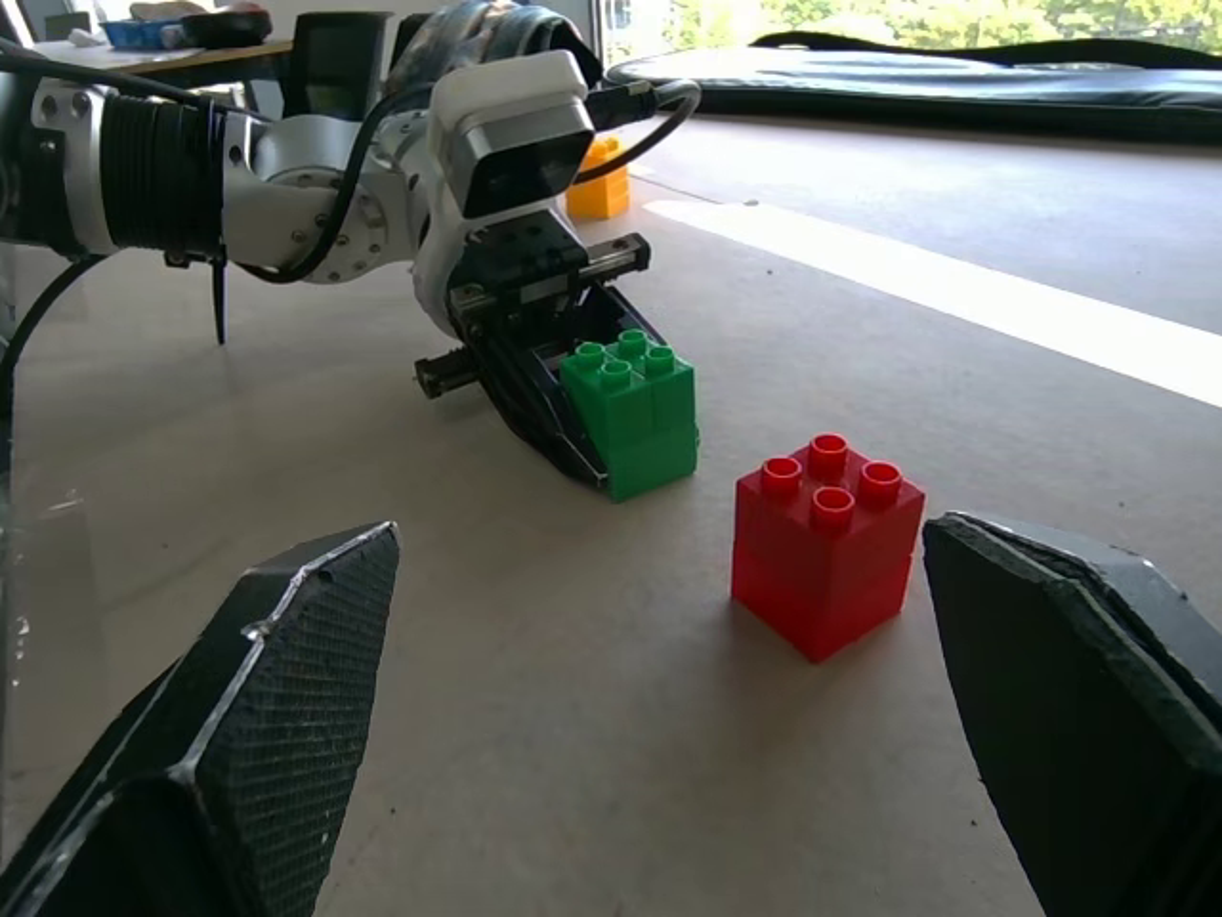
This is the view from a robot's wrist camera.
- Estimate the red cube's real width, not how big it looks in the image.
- 49 mm
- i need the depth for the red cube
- 158 mm
